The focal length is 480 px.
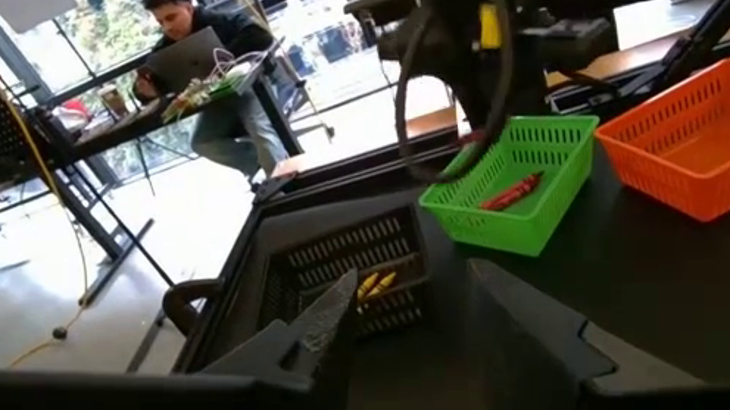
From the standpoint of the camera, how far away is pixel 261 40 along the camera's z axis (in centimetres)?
215.4

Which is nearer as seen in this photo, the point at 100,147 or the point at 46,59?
the point at 100,147

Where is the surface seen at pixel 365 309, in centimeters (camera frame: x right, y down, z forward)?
(0.0, 8.2, 37.7)

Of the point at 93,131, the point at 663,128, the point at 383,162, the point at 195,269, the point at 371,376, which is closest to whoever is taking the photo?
the point at 371,376

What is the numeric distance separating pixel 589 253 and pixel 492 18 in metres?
0.203

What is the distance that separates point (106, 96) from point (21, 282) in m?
1.574

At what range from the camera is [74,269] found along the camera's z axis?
280.6cm

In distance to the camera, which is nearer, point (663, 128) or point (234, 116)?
point (663, 128)

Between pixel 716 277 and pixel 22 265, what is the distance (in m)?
3.876

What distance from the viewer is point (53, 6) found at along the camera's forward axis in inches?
107.17

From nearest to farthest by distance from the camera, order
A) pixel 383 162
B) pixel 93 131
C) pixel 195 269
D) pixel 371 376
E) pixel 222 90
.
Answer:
pixel 371 376
pixel 383 162
pixel 222 90
pixel 93 131
pixel 195 269

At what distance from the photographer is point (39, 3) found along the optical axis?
2.701 m

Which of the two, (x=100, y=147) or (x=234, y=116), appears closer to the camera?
(x=100, y=147)

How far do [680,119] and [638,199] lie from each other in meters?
0.090

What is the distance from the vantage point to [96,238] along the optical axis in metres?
2.663

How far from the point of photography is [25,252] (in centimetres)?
328.1

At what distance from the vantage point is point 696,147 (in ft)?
1.401

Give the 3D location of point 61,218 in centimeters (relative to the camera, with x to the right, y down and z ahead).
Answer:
(-217.6, 9.4, 334.2)

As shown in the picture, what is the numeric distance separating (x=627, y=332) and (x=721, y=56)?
0.370 metres

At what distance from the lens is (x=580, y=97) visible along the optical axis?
544 mm

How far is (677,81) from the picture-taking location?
1.583 feet

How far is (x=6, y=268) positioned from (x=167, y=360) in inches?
88.77

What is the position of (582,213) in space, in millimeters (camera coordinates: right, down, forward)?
(191, 8, 421)
